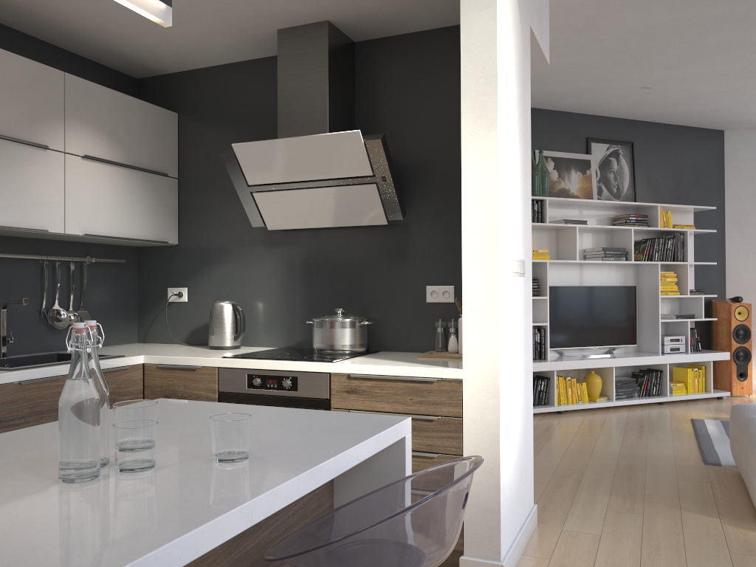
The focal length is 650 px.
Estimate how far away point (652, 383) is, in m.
6.73
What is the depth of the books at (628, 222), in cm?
684.5
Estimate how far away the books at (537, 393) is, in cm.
620.2
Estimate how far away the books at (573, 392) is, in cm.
632.5
